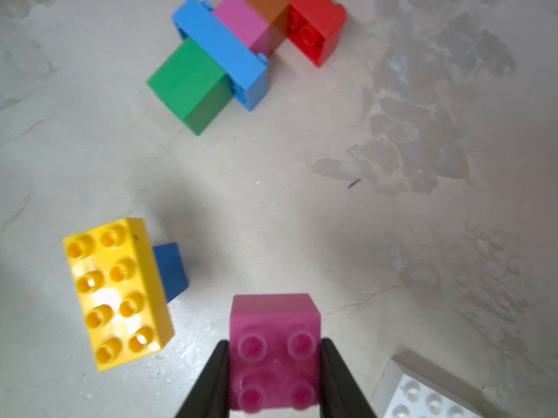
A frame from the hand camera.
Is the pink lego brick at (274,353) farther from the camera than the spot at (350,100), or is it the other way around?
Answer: spot at (350,100)
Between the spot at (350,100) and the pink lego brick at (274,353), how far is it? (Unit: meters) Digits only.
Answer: 0.175
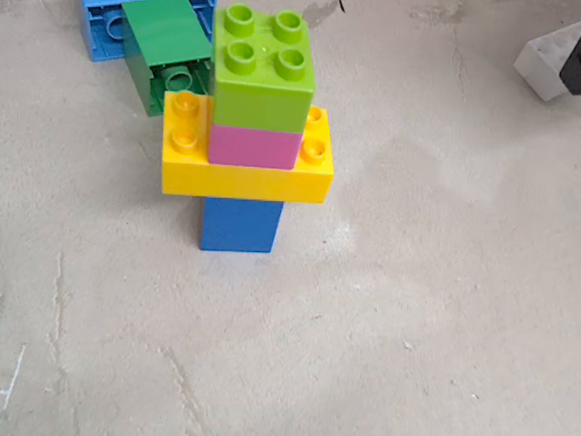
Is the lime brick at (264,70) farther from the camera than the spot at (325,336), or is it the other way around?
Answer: spot at (325,336)
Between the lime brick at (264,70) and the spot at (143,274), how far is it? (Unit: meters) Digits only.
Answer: 0.103
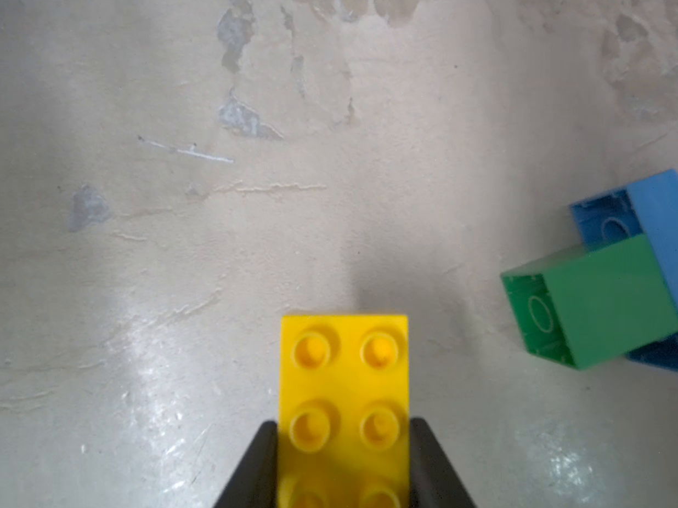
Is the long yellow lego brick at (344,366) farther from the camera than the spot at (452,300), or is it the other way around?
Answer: spot at (452,300)
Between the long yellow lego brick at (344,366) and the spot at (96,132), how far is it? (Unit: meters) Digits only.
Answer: 0.139
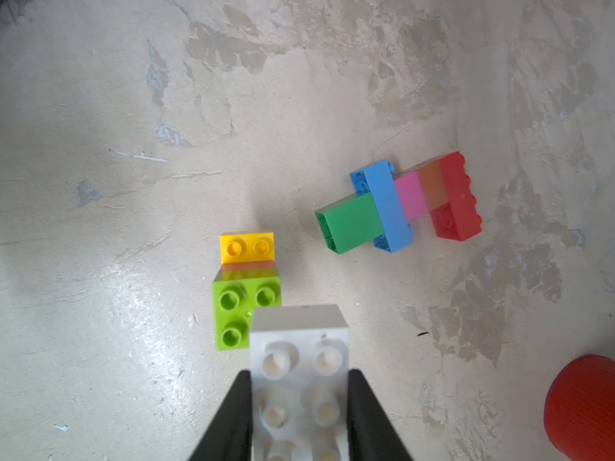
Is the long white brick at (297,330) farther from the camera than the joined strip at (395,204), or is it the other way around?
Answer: joined strip
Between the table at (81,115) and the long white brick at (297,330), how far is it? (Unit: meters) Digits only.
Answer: 0.221
